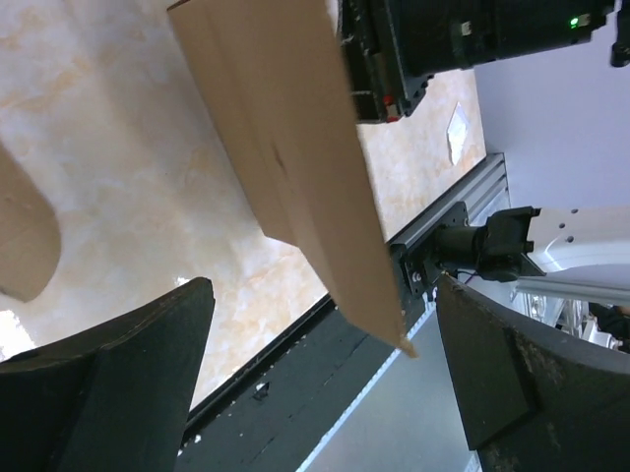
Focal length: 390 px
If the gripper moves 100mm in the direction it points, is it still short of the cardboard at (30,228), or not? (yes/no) no
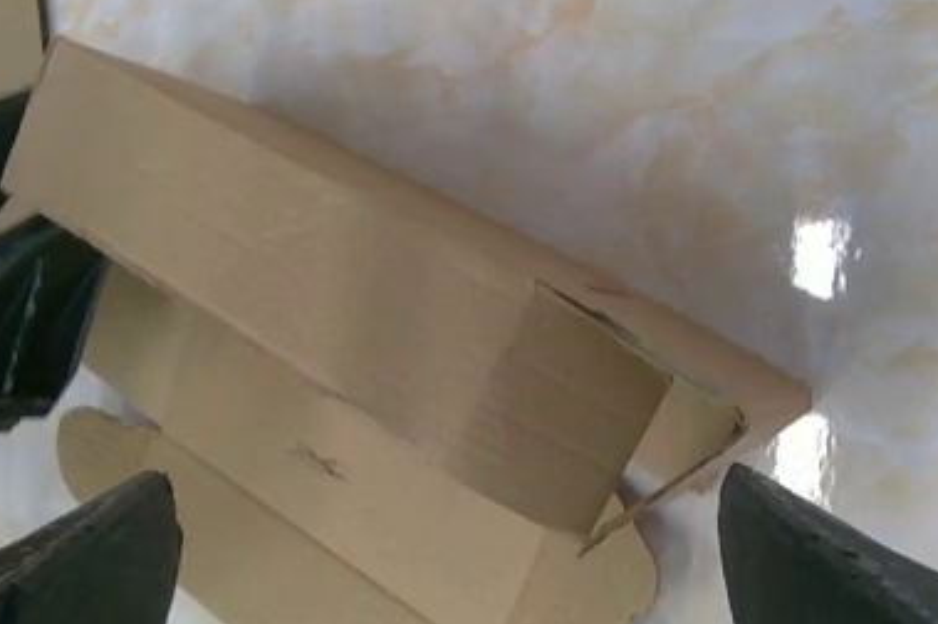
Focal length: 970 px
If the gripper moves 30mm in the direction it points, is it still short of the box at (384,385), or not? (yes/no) yes
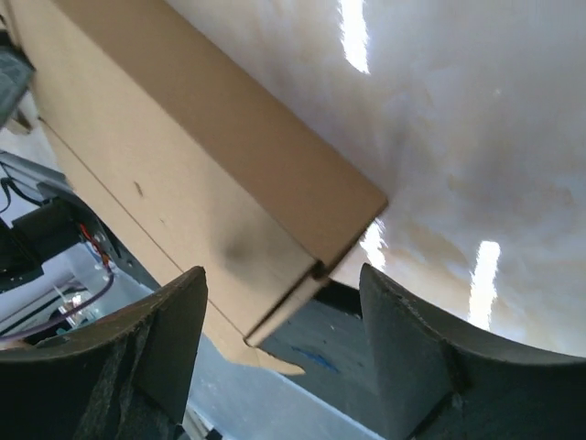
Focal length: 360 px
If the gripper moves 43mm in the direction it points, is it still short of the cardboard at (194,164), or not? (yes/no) no
